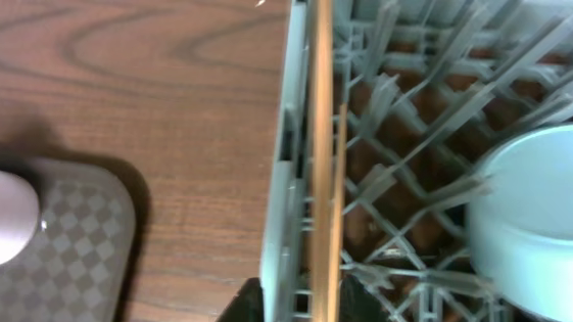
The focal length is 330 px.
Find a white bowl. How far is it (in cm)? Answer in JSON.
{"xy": [562, 235], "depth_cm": 15.8}
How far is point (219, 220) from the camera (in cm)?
26.5
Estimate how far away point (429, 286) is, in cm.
23.7
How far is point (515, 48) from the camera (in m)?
0.282
